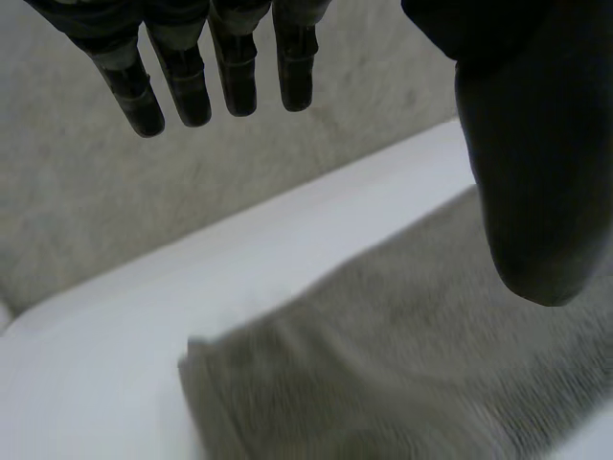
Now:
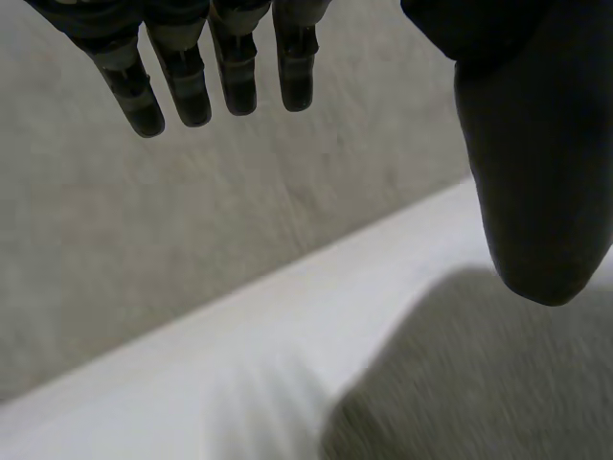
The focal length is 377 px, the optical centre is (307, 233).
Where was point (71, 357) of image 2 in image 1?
[105, 262]
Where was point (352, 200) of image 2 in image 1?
[372, 123]
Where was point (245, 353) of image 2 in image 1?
[277, 249]
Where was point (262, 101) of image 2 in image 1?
hidden
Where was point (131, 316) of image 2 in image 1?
[160, 226]
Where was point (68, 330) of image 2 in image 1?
[101, 236]
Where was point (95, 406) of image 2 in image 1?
[137, 296]
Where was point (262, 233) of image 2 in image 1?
[284, 151]
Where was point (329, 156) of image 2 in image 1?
[351, 76]
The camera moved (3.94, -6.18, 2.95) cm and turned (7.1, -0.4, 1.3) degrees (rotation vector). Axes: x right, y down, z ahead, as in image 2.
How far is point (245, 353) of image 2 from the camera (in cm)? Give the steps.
In image 1: (277, 249)
Lens distortion: small
With the camera's turn undone = (277, 249) rotated by (-7.1, 0.4, -1.3) degrees = (280, 297)
Disparity in y = 297 - 353 = -56 px
Pixels from centre = 297 - 233 = 64 px
Depth = (focal length * move down - pixels from centre * move ahead) / disparity = (377 * (-6.18) - 64 * 2.95) / (-56) = (-2329.86 - 188.8) / (-56) = -2518.66 / (-56) = 45.0 cm
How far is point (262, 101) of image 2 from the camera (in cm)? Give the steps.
In image 1: hidden, so can't triangulate
Depth ≈ 62.7 cm
